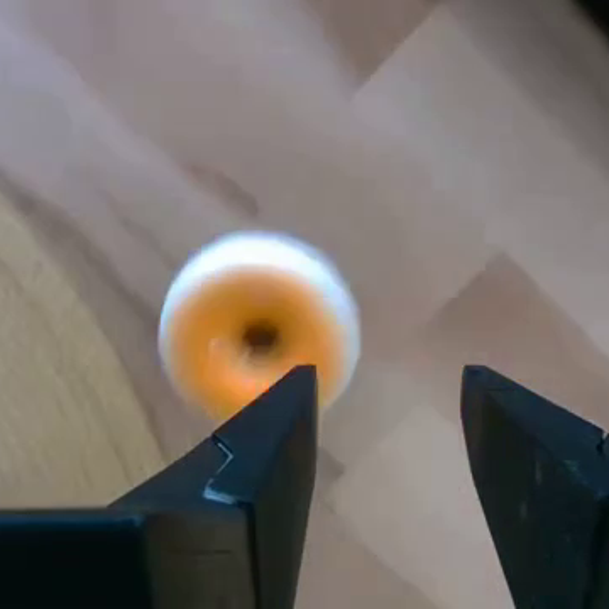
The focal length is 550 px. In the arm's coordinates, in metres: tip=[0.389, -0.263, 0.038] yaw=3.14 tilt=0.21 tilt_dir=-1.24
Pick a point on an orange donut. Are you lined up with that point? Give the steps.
Orange donut: at (259, 339)
Going straight down, the gripper lands at: (396, 346)
Gap right in the picture ≈ -0.032 m
Gap up in the picture ≈ 0.007 m
Picture right, in the arm's axes = (cos(yaw), sin(yaw)) = (cos(3.14), sin(3.14)) = (-1.000, 0.002)
Picture up, in the arm's axes = (-sin(yaw), cos(yaw)) = (-0.002, -1.000)
Move = gap right · picture right + gap up · picture up = -0.032 · (-1.000, 0.002) + 0.007 · (-0.002, -1.000) = (0.032, -0.007) m
New position = tip + move = (0.389, -0.263) + (0.032, -0.007) = (0.421, -0.270) m
Length of the move = √(0.032² + (-0.007)²) = 0.033 m
Lined up (within 0.02 m)? 0.033 ≥ 0.02, so no
